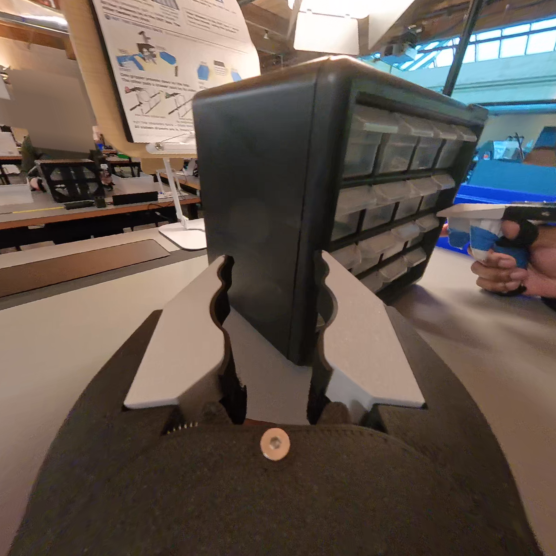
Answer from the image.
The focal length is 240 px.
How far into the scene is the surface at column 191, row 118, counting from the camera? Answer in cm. 46.7 centimeters
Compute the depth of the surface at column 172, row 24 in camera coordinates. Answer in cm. 42.0 centimeters
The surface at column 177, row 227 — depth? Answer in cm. 52.8 centimeters
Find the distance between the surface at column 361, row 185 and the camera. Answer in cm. 17.9 centimeters
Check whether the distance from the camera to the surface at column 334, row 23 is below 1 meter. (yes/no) yes
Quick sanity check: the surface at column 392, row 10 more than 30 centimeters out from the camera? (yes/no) yes
